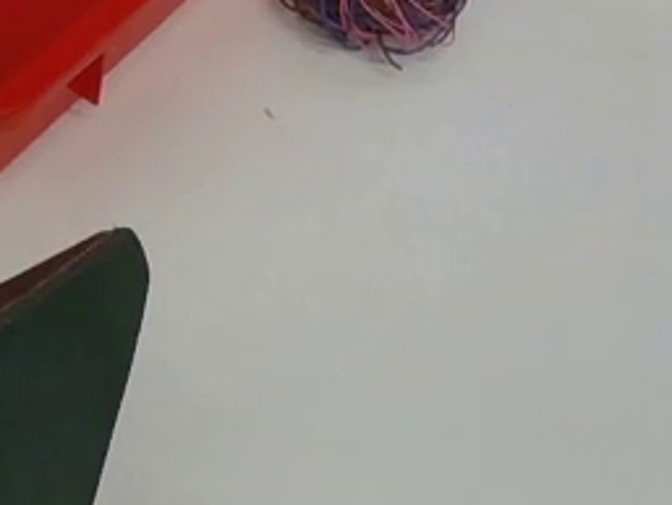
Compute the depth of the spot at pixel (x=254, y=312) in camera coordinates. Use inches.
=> 17.8 in.
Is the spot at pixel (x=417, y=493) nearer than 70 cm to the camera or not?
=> Yes.
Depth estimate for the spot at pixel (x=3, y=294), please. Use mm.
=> 122 mm.
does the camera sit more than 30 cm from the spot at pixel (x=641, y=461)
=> Yes.
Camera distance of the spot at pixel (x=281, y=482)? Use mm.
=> 421 mm.
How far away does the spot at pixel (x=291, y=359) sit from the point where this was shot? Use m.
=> 0.445 m.
